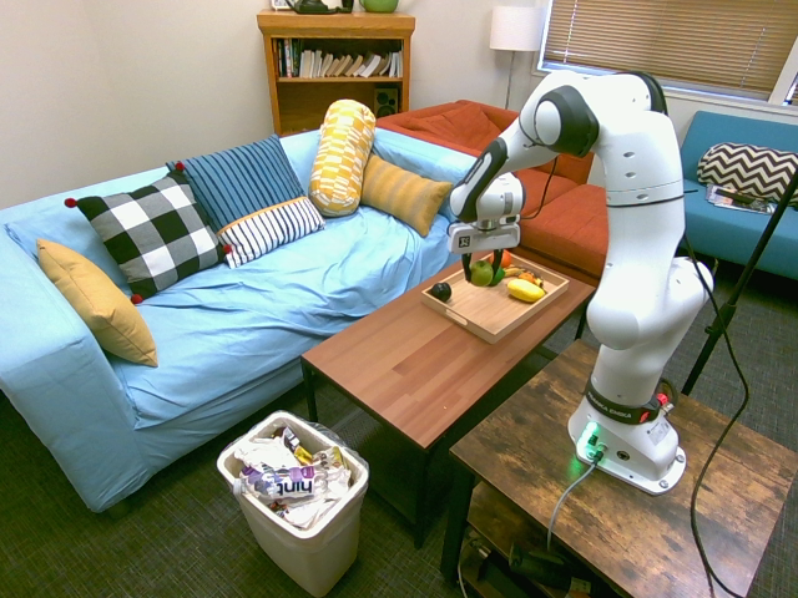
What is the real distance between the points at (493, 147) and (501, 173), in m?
0.057
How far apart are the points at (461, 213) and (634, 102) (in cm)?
45.2
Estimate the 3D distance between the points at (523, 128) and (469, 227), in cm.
38.4
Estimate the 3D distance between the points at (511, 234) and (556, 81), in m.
0.521
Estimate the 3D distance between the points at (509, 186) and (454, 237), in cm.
21.1
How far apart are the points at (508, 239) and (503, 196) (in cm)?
21.8
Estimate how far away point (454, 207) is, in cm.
117.9
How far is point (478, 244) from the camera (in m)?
1.341
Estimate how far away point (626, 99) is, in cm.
78.0
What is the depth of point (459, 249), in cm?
133.6
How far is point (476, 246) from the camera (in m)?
1.342
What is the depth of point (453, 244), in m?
1.325
